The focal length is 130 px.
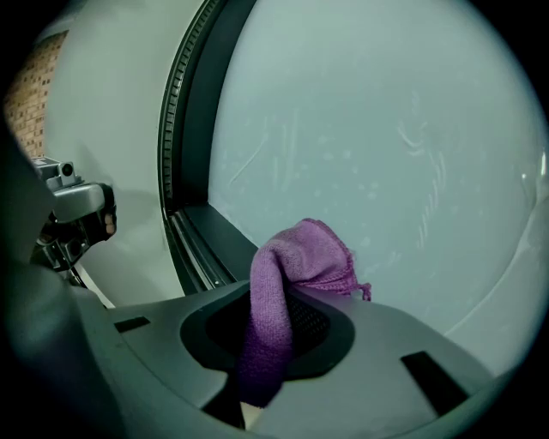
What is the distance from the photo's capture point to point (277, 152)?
0.122 m

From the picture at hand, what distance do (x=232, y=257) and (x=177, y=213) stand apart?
0.503 ft

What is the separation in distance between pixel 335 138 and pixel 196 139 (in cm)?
22.3

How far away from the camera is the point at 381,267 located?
0.079 meters

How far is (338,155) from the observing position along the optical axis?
0.283ft

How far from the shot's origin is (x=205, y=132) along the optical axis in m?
0.189

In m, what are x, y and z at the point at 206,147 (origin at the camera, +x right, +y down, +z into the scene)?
(-0.126, -0.131, 0.205)

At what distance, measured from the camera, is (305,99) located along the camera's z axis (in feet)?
0.292

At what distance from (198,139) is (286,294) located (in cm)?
26.1

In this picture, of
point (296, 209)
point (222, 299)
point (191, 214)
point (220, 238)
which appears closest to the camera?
point (222, 299)

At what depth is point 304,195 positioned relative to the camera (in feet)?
0.369

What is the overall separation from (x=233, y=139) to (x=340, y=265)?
7.95 inches

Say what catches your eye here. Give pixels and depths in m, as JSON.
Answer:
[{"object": "purple cloth", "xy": [270, 296], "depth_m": 0.079}]

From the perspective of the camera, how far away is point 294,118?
101 mm

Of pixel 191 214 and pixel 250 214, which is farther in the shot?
pixel 191 214

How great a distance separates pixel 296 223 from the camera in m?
0.124

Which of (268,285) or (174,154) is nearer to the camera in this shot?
(268,285)

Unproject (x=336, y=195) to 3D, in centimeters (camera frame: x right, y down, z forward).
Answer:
(4.8, -1.8, 9.4)
